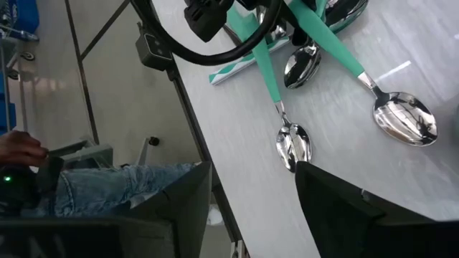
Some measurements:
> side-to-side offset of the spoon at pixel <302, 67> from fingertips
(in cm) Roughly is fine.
Right by 7 cm.
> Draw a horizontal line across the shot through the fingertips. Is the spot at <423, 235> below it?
Yes.
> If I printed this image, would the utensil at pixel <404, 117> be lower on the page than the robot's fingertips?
No.
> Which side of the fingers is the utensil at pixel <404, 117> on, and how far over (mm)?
Right by 155 mm.
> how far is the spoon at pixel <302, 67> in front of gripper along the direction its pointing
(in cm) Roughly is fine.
17 cm.
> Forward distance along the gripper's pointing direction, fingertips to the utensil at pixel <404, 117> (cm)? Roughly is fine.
11 cm.
